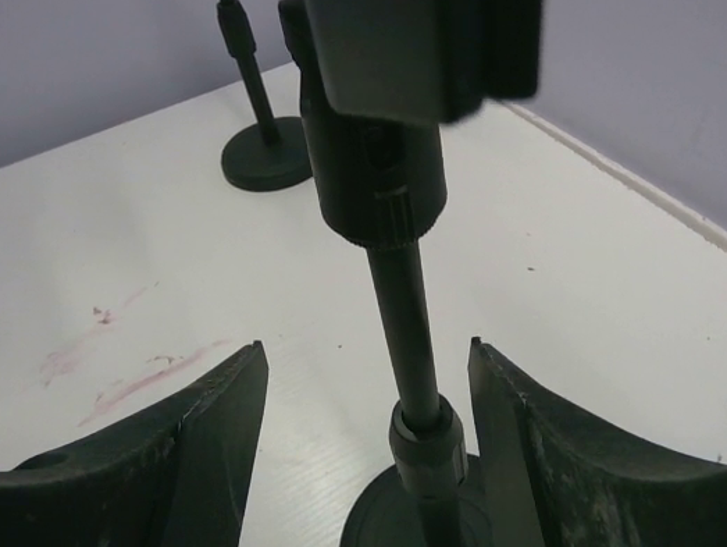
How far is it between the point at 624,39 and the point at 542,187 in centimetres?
12.7

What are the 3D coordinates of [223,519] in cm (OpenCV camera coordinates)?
(-2.8, 4.9, 10.9)

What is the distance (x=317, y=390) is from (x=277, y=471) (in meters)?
0.06

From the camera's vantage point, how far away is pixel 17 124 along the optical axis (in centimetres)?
64.7

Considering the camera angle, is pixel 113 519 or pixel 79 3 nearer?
pixel 113 519

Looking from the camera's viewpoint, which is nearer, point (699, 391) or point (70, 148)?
point (699, 391)

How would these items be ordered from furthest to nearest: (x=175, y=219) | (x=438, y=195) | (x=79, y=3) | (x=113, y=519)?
1. (x=79, y=3)
2. (x=175, y=219)
3. (x=438, y=195)
4. (x=113, y=519)

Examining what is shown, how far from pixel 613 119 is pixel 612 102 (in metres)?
0.01

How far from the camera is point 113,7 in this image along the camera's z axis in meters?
0.63

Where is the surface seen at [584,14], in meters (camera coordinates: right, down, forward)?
(0.182, -0.212, 0.441)

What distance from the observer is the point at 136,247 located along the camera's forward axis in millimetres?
488

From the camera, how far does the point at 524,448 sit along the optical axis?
87mm

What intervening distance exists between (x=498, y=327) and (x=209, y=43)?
54.2 cm

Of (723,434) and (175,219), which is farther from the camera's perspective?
(175,219)

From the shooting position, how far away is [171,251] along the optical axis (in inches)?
18.79

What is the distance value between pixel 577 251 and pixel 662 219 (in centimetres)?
7.6

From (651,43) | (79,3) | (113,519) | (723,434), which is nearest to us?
(113,519)

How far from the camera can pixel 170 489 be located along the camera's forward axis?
0.08 meters

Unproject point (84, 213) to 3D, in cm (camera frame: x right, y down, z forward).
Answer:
(-26.9, -5.7, 53.6)

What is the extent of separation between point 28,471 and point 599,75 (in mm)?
491

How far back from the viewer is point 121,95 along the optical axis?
2.234 ft

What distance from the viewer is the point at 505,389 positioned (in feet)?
0.35

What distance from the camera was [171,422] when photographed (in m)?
0.09
